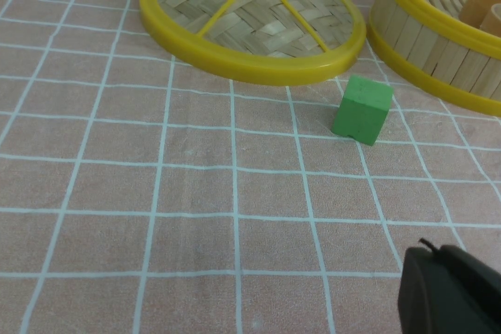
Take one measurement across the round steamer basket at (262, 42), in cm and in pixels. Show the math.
True span: about 19.1 cm
Edge pixels: (157, 42), (363, 42)
Apparent span = 363 - 157 = 206 px
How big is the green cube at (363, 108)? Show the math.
True span: about 4.5 cm
Edge pixels: (353, 138), (373, 81)
Apparent span = sqrt((373 - 353)^2 + (138 - 81)^2) = 60 px
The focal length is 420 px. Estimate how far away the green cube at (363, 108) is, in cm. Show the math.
Depth = focal length * true span / apparent span = 420 * 4.5 / 60 = 31.5 cm
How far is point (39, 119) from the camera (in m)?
0.274
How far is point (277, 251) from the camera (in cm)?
23.8
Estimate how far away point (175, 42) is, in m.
0.342
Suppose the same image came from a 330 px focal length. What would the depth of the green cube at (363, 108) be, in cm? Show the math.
Depth = focal length * true span / apparent span = 330 * 4.5 / 60 = 24.8 cm
